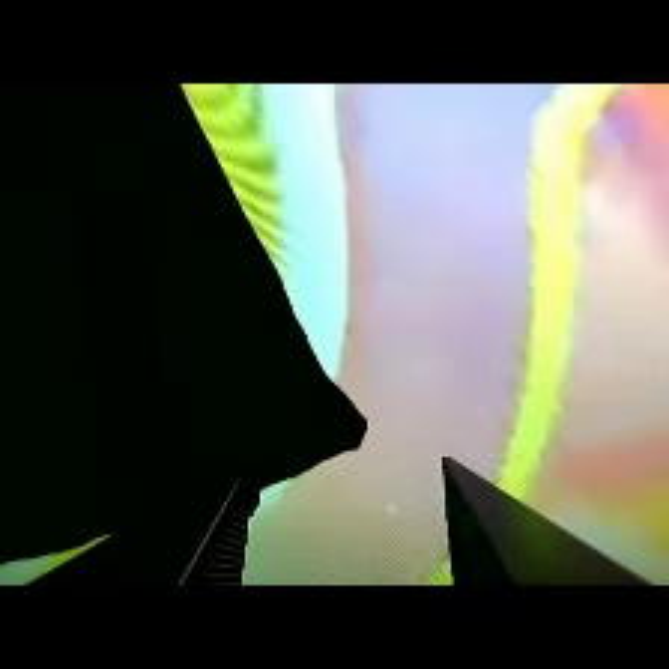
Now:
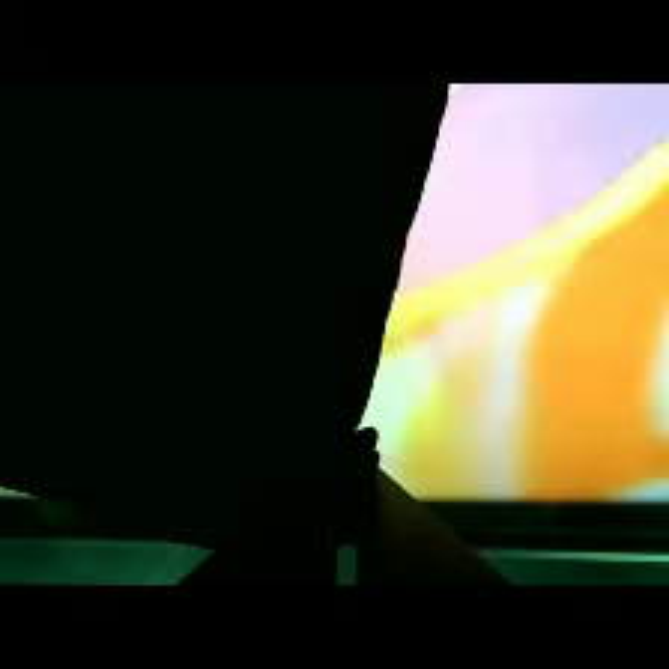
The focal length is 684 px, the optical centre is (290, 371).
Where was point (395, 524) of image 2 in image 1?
on the gripper
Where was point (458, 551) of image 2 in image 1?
on the gripper
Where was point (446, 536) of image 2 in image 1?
on the gripper
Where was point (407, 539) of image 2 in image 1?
on the gripper
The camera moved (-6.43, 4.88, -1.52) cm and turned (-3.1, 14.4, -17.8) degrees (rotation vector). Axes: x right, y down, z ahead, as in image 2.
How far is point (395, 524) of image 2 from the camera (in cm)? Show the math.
In image 1: it moves with the camera, so can't triangulate
Depth: about 12.5 cm
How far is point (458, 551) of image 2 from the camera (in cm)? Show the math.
In image 1: it moves with the camera, so can't triangulate
Depth: about 11.5 cm
